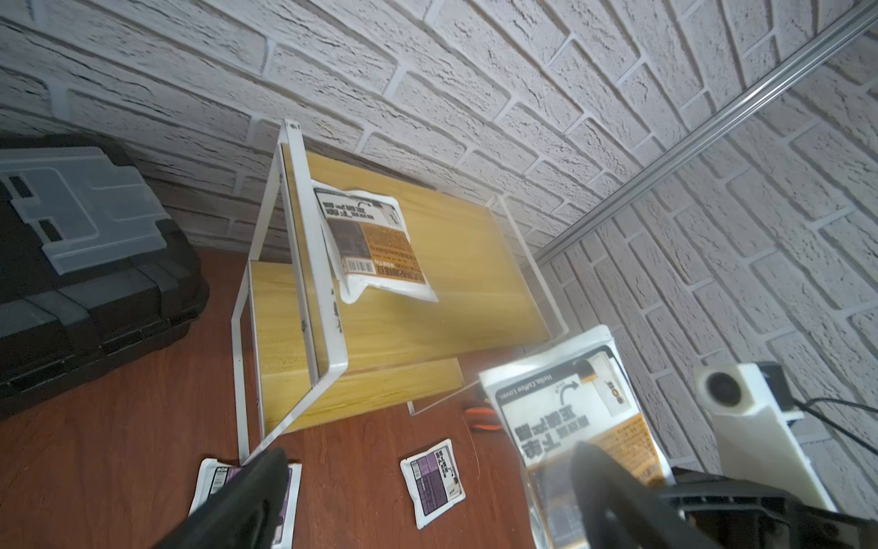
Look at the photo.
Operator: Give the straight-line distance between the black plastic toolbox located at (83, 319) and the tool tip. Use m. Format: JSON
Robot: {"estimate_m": 0.354}
